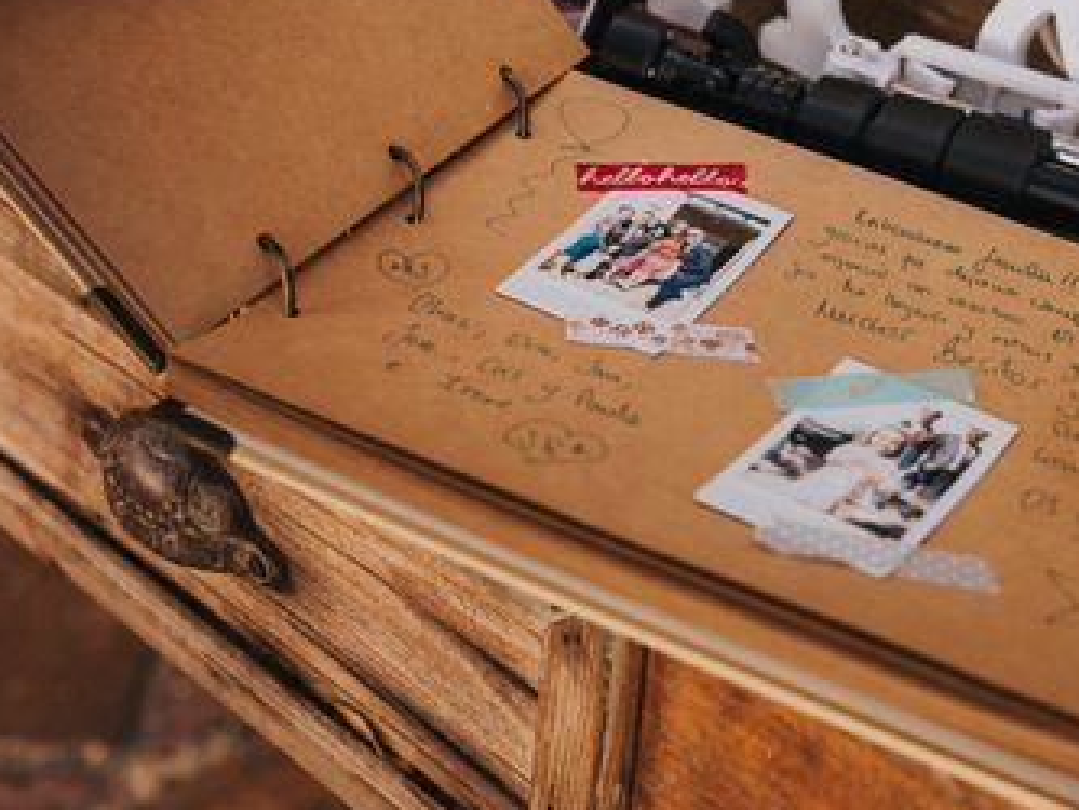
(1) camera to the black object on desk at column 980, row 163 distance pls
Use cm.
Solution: 79.6 cm
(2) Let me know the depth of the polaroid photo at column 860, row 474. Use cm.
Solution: 68.6 cm
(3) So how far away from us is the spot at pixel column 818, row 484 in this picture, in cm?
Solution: 68.2 cm
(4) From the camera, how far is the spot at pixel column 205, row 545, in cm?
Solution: 78.0 cm
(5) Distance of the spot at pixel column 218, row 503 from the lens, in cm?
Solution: 77.0 cm
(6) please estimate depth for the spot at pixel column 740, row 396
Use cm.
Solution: 71.1 cm
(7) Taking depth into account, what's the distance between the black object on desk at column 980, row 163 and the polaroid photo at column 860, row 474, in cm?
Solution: 14.1 cm
